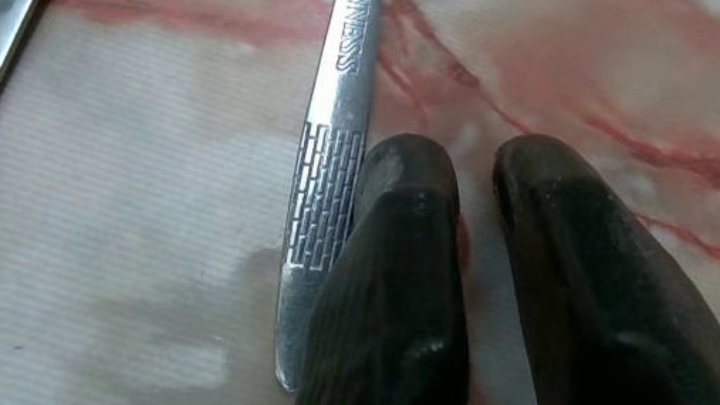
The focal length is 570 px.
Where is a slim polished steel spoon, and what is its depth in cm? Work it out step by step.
Location: (330, 154)
Edge pixels: (313, 92), (371, 103)
Span in pixels = √((371 − 313)² + (103 − 92)²) = 59 px
Real span ≈ 1.2 cm
Depth = focal length × real span / span in pixels = 570 × 1.2 / 59 = 11.6 cm
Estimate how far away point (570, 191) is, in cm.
7.9
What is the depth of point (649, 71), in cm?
12.7
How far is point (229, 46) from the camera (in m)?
0.109
